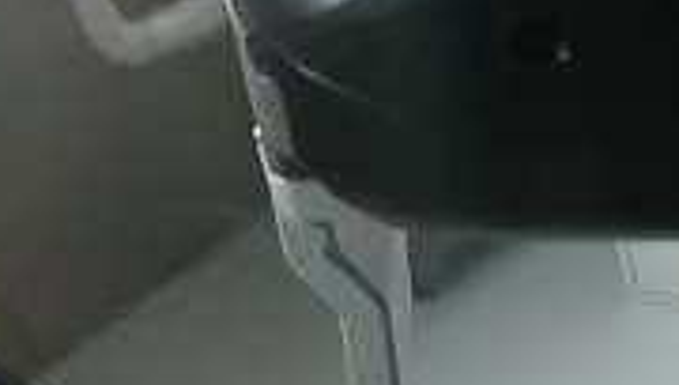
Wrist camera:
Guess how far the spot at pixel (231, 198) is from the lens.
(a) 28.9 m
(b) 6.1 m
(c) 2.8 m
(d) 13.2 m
(c) 2.8 m
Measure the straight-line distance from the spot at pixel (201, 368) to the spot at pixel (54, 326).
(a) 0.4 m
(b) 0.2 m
(a) 0.4 m
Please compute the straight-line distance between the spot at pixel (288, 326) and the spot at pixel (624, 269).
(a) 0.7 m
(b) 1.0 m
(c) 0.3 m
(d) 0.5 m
(a) 0.7 m
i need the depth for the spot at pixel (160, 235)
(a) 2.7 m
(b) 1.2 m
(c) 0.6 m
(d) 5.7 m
(a) 2.7 m
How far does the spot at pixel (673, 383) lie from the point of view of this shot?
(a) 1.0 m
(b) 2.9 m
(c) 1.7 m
(c) 1.7 m
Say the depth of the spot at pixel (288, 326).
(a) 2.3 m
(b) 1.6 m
(a) 2.3 m
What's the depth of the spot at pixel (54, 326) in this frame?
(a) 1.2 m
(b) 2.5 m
(b) 2.5 m
